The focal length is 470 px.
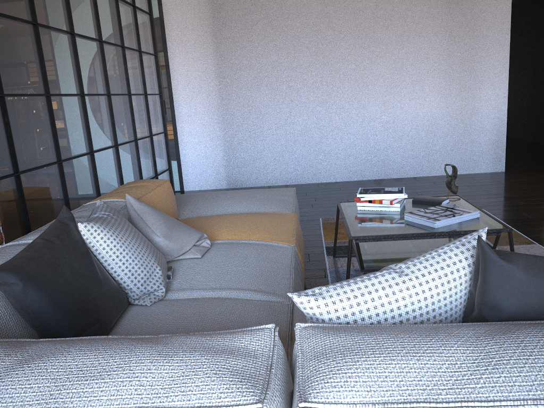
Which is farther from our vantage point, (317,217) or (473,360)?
(317,217)

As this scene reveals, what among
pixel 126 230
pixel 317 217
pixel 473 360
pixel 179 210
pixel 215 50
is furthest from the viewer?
pixel 215 50

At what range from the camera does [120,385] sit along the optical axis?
2.53ft

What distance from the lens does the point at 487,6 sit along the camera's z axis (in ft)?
17.3

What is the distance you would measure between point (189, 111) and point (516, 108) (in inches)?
245

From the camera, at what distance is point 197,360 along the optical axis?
81 cm

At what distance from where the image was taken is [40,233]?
5.90ft

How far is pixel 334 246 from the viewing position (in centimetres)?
309

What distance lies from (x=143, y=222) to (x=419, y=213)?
4.58ft

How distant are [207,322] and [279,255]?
0.73 m

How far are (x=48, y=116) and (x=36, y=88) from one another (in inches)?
6.4

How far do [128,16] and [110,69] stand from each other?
0.73 m

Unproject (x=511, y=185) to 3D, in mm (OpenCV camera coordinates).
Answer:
(2515, -230, 4939)

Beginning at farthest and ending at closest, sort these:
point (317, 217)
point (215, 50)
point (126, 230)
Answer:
point (215, 50) → point (317, 217) → point (126, 230)

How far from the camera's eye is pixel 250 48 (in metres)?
5.54

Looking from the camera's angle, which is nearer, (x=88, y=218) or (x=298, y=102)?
(x=88, y=218)

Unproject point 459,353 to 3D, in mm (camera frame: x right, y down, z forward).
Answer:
(308, 241, 776)

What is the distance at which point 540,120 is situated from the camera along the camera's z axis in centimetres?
779

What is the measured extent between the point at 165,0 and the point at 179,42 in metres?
0.49

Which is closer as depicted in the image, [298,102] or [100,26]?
[100,26]

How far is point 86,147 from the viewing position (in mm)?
3065

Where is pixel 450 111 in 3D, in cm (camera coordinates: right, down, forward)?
(211, -113, 557)

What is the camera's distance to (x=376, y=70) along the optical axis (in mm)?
5511
